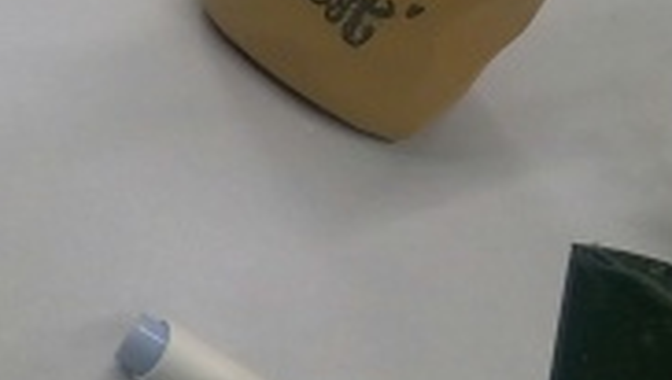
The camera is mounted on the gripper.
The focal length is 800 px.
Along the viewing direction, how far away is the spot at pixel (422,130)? 23 centimetres.
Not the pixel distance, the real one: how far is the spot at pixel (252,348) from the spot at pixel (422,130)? 10 centimetres.
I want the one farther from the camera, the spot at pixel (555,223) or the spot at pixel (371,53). The spot at pixel (555,223).
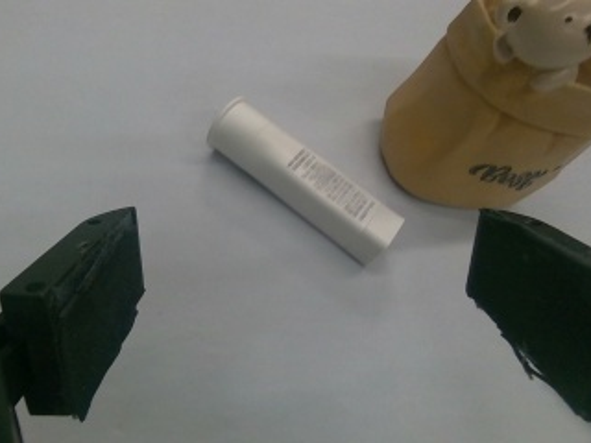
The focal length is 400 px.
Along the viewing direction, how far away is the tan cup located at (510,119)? 16 centimetres.
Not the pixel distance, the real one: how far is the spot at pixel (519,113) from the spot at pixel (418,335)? 9 centimetres.
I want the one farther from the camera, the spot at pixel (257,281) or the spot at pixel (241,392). The spot at pixel (257,281).
